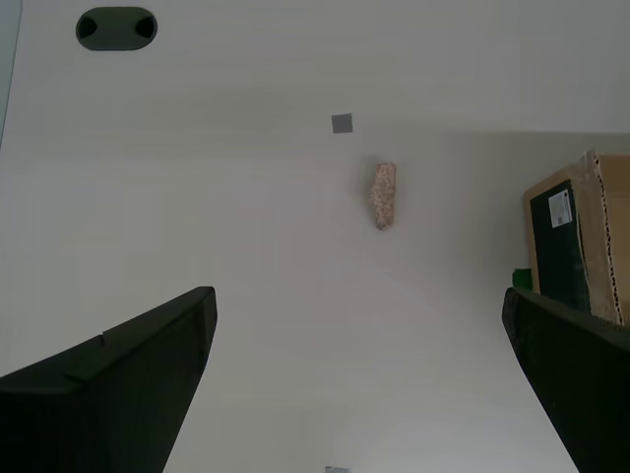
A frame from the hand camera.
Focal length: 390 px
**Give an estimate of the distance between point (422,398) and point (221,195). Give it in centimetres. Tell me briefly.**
Approximately 30.3 cm.

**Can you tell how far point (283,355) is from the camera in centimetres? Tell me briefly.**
40.4 cm or so.

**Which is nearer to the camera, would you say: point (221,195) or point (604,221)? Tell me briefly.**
Point (604,221), by the look of it.

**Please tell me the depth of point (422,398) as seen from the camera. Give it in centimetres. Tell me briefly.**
About 39.4 cm from the camera.

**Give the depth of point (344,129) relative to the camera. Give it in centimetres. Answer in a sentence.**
It's 44.5 cm away.

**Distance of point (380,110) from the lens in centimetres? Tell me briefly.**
Roughly 44.7 cm.

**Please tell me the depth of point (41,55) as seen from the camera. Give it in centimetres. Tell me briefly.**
46.5 cm.

